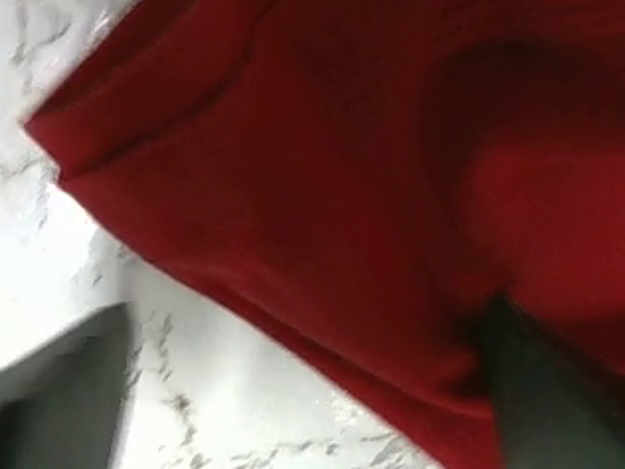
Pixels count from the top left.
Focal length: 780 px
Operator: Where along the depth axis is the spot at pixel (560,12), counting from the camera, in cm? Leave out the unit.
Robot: 12.0
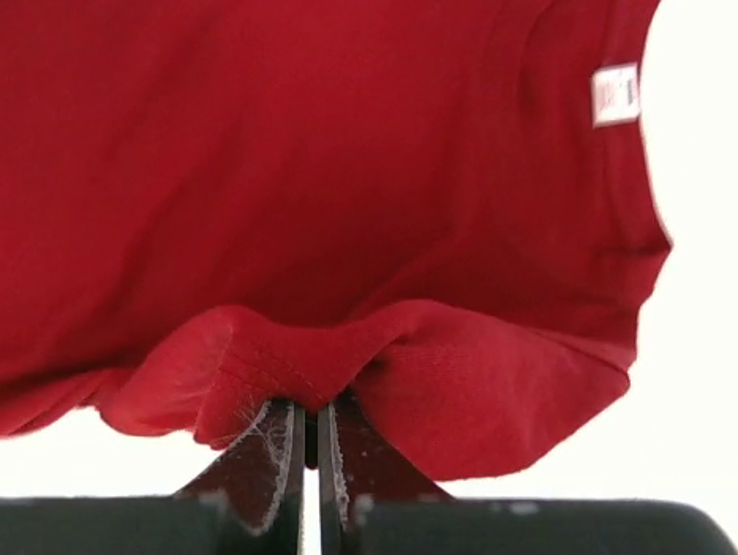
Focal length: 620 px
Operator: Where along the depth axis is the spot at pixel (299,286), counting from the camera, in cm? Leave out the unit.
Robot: 32.8
